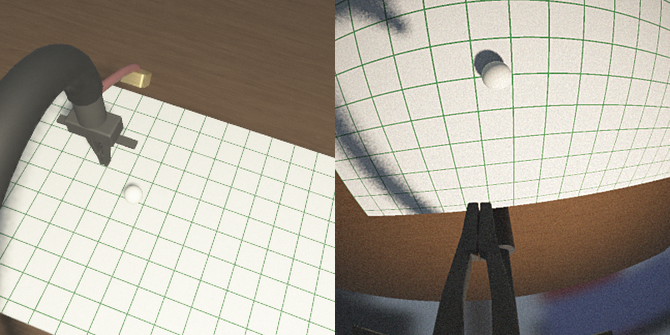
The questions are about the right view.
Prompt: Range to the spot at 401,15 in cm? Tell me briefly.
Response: The spot at 401,15 sits about 18.5 centimeters away.

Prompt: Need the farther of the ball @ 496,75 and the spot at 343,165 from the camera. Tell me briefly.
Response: I think the spot at 343,165.

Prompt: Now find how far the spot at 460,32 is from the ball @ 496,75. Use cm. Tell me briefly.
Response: Best guess: 8.0 centimeters.

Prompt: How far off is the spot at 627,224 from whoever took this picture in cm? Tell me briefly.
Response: Looks like 208.2 centimeters.

